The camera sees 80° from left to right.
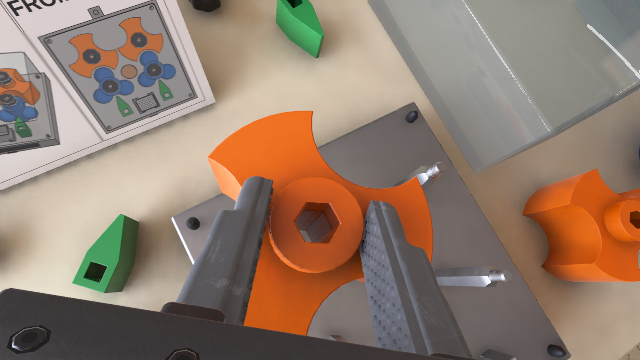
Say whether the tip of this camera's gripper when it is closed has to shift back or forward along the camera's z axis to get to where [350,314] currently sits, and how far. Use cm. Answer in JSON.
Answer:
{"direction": "forward", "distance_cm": 16.7}

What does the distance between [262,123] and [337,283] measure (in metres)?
0.075

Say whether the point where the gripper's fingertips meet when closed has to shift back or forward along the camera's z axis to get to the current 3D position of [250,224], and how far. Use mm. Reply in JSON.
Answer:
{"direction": "back", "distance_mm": 39}

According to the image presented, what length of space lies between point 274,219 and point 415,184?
6.7cm

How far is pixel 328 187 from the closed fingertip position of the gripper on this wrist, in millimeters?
12

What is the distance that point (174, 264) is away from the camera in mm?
346

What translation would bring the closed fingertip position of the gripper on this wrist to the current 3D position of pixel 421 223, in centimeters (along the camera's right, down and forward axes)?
(4.5, 0.6, 1.3)

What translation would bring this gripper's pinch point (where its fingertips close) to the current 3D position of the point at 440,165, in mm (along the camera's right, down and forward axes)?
(83, -22, 107)

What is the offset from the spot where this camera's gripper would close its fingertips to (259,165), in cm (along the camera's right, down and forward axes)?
(-2.4, -1.9, 0.9)

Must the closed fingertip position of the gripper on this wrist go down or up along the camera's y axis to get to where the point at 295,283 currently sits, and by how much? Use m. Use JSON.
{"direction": "down", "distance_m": 0.029}

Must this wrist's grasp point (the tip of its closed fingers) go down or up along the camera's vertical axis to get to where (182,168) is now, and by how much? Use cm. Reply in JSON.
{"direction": "up", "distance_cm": 2.4}

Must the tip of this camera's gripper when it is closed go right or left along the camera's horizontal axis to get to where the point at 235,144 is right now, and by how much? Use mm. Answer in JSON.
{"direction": "left", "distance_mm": 35}

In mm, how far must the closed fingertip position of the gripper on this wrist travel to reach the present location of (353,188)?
22

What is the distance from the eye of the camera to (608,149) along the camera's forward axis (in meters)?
0.450

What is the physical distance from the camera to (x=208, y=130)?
1.255 ft

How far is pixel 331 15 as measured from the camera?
439mm

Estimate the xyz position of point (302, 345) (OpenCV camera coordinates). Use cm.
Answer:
(-0.3, 2.7, 6.2)

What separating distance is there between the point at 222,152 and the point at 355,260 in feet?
0.234

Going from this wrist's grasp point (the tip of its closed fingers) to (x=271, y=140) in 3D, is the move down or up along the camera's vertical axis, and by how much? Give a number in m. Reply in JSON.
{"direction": "up", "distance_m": 0.029}

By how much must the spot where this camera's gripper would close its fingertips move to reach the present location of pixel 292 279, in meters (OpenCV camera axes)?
(-0.010, 0.027, -0.001)
